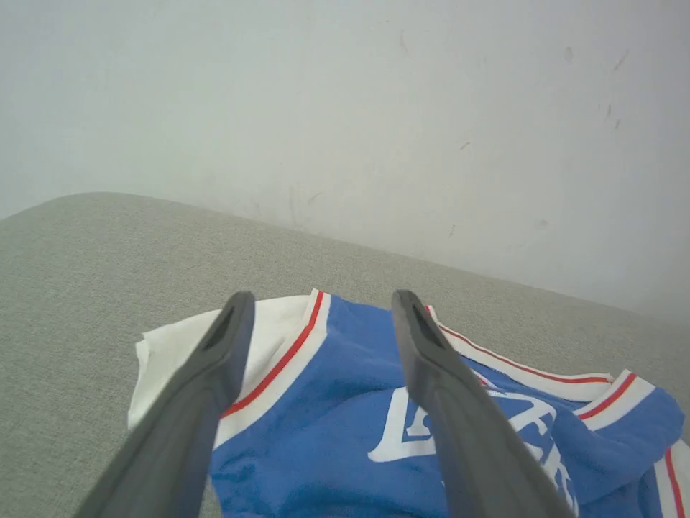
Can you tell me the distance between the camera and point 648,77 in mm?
423

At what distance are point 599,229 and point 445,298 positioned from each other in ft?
1.158

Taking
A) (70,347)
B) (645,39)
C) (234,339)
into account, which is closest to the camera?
(234,339)

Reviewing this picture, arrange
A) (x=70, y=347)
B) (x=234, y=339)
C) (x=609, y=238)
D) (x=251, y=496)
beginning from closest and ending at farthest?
(x=234, y=339) < (x=251, y=496) < (x=70, y=347) < (x=609, y=238)

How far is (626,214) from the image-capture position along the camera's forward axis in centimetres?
51.6

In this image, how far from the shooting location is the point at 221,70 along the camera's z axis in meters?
0.484

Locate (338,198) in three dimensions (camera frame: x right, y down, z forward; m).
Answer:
(-0.011, -0.096, 0.561)

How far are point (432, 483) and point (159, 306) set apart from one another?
22.2cm

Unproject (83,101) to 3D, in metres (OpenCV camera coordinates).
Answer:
(-0.413, -0.248, 0.527)

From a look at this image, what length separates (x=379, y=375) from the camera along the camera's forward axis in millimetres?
220

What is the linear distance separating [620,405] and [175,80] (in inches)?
24.31

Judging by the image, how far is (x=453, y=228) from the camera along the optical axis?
0.562 meters

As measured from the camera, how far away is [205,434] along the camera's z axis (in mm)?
67

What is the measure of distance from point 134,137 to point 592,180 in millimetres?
697

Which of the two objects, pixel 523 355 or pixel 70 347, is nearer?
pixel 70 347

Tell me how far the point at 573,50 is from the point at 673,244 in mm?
338

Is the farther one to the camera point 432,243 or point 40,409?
point 432,243

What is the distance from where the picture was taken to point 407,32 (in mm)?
433

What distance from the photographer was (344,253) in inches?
15.49

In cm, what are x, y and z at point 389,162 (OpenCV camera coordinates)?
(6.5, -14.3, 52.1)

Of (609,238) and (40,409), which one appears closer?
(40,409)

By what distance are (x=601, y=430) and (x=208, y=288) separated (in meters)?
0.297

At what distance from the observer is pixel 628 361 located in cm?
31.2
